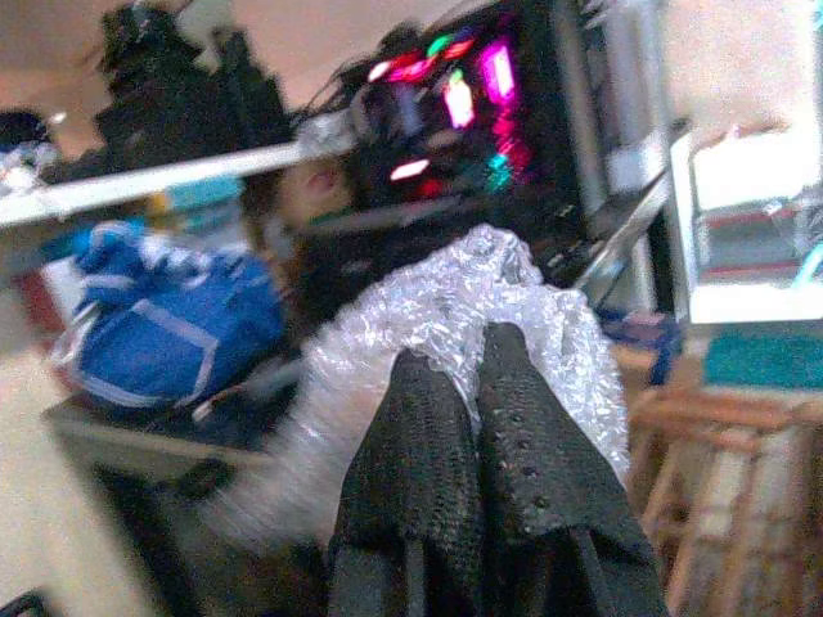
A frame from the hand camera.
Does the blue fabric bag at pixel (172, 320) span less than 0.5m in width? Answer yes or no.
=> Yes
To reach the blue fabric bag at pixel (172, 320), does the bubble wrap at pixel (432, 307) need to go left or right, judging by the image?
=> Left
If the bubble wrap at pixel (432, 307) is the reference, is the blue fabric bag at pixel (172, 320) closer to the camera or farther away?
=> Farther
